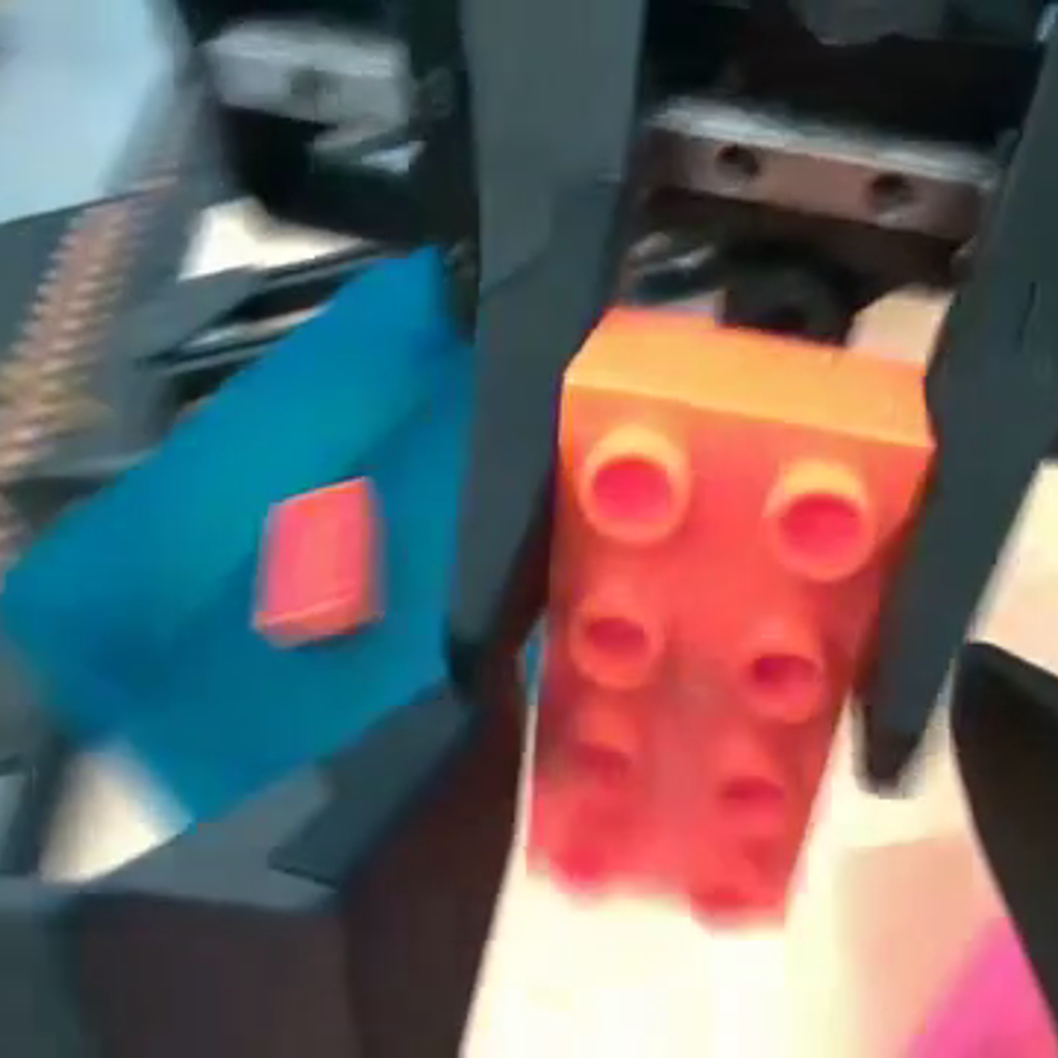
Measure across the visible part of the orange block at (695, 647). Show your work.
Physical span ≈ 6.1 cm
Opposite edges: (641, 886), (766, 336)
Apparent span = √((766 - 641)² + (886 - 336)²) = 564 px
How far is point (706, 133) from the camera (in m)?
0.121
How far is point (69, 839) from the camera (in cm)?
36.8
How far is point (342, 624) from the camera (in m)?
0.388
